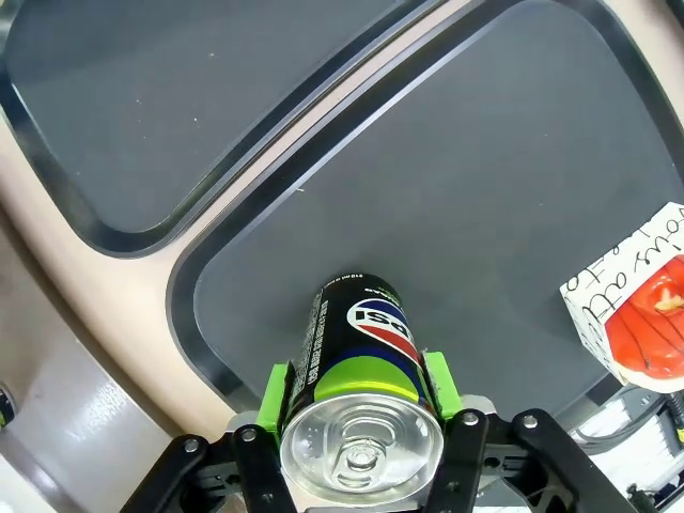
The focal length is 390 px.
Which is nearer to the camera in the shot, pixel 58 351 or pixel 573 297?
pixel 573 297

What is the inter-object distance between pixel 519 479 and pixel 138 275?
0.231 metres

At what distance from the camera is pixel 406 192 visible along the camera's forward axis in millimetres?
200

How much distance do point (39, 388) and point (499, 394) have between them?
0.381 meters

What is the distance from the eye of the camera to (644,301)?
15.5 cm

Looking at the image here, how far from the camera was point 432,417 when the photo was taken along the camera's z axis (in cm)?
9.9

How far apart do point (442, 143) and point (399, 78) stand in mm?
41

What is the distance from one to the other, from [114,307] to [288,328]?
4.86 inches

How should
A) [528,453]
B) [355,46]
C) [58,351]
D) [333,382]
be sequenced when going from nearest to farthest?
[528,453], [333,382], [355,46], [58,351]

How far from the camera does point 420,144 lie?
0.193 m

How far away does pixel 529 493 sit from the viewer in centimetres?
8.4

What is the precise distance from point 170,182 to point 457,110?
16.5cm

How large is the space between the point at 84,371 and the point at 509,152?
331 millimetres

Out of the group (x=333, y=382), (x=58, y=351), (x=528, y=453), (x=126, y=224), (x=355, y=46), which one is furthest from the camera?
(x=58, y=351)

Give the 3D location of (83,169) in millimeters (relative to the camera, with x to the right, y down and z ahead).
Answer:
(-167, -60, 206)

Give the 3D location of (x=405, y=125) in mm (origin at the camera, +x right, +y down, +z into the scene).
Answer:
(33, -71, 191)

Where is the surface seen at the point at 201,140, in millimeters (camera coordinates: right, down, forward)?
(-78, -68, 199)

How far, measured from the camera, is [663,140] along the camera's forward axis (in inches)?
6.98

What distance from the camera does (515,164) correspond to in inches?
7.55

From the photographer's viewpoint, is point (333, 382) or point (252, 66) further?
point (252, 66)

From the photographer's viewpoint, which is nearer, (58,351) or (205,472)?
(205,472)

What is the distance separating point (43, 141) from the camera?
20.2cm

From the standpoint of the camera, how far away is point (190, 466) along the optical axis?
0.283ft
